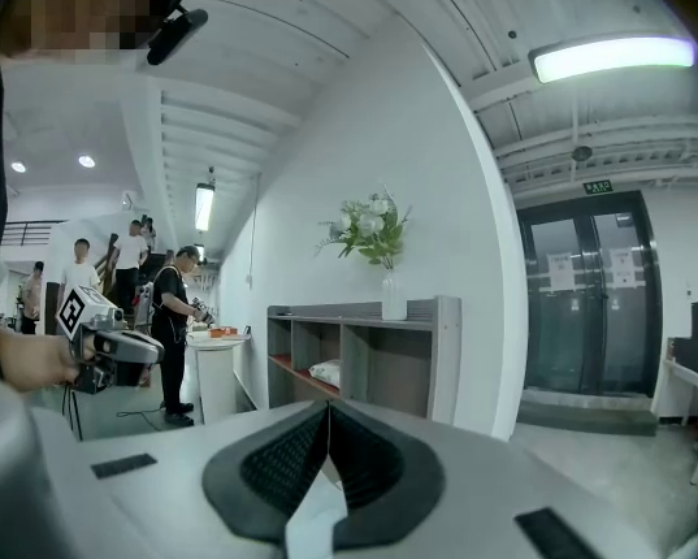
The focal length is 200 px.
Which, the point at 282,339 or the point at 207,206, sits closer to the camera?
the point at 282,339

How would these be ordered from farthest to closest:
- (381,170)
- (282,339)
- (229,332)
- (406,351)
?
(229,332)
(282,339)
(381,170)
(406,351)

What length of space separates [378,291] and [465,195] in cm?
34.9

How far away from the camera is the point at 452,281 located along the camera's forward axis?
43.4cm

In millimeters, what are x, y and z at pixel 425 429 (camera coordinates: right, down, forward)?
(31, 56, 61)

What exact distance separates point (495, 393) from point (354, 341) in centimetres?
36.0

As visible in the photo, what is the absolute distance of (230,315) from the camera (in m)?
2.655

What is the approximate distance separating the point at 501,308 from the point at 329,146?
1.040 meters

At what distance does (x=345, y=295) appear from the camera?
712mm

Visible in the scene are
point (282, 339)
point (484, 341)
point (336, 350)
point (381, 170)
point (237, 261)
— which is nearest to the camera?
point (484, 341)

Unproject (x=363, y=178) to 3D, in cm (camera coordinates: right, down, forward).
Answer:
(5.8, -38.1, 71.3)

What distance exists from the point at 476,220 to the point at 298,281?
2.729 ft

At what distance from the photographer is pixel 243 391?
1.806m

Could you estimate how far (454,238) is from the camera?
443 mm

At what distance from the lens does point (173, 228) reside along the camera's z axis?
9.164 feet

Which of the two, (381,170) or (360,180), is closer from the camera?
(381,170)

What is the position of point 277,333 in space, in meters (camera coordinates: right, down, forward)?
(-0.380, 0.286, 0.973)

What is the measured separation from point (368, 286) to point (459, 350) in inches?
13.03

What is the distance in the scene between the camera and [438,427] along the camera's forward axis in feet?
0.204

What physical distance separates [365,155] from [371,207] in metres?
0.419

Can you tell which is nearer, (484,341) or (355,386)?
(484,341)

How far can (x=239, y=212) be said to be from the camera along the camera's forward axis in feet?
9.108

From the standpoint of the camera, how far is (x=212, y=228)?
3293 millimetres
